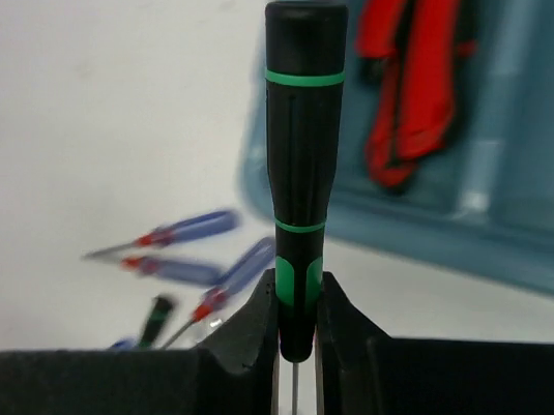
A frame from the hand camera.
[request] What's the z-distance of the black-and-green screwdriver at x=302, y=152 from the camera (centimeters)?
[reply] 8.6 cm
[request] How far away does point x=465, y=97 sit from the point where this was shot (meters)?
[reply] 0.247 m
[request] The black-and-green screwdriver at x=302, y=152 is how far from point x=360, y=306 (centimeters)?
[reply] 24.5 cm
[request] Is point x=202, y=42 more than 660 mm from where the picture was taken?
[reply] no
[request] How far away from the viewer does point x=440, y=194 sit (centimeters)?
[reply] 27.4 cm
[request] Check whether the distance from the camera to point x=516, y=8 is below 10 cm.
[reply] no
